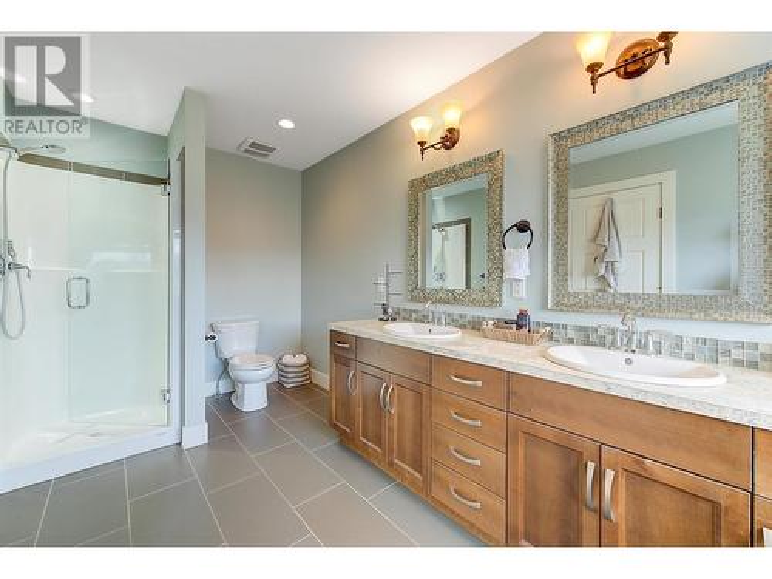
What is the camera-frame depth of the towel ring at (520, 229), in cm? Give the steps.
Opposite edges: (501, 235), (533, 235)
Physical span parallel to the image plane ~ 17.2 cm
Apparent span = 533 - 501 = 32 px
Focal length ~ 300 px
Distance from the camera = focal length * physical span / apparent span = 300 * 17.2 / 32 = 161.2 cm
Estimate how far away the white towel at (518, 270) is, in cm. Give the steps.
Opposite edges: (516, 248), (516, 298)
Physical span parallel to the image plane ~ 26.9 cm
Apparent span = 298 - 248 = 50 px
Distance from the camera = focal length * physical span / apparent span = 300 * 26.9 / 50 = 161.4 cm
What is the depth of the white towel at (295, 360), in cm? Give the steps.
Opposite edges: (278, 360), (308, 359)
Physical span parallel to the image plane ~ 32.0 cm
Apparent span = sqrt((308 - 278)**2 + (360 - 359)**2) = 30 px
Distance from the camera = focal length * physical span / apparent span = 300 * 32.0 / 30 = 320.0 cm
